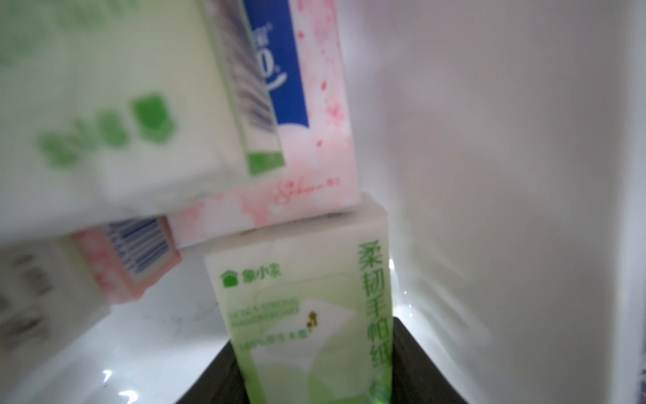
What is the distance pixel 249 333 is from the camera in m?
0.065

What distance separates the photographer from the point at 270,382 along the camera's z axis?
0.228 ft

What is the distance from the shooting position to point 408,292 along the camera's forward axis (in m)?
0.103

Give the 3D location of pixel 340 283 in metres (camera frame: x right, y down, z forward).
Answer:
(0.005, 0.022, 0.064)

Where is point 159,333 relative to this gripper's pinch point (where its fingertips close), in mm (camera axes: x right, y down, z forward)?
(-69, 2, 1)

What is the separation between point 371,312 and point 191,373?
93mm

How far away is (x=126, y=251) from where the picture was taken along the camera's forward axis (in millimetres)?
62

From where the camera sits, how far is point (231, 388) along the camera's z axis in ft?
0.215

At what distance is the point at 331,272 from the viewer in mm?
63

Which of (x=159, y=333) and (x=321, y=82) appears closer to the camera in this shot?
(x=321, y=82)

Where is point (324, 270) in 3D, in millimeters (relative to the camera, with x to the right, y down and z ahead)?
(1, 18, 62)

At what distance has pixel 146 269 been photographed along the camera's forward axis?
66 millimetres

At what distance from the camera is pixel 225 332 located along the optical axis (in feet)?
0.327

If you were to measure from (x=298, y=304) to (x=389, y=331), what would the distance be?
0.030 meters

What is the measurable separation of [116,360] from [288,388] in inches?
3.27

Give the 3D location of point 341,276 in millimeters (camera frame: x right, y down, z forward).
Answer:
(6, 20, 63)

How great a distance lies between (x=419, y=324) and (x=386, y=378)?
45mm

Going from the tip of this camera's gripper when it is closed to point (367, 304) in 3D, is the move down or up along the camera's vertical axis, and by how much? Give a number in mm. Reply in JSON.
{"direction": "up", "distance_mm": 22}

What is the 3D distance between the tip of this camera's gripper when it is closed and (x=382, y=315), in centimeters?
3.8

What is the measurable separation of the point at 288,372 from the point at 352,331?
0.023 metres

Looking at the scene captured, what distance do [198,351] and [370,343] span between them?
80 mm

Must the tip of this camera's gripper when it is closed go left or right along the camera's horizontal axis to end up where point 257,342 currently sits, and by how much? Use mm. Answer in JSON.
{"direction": "left", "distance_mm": 19}

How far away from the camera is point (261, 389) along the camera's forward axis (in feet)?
0.229

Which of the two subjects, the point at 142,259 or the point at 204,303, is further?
the point at 204,303
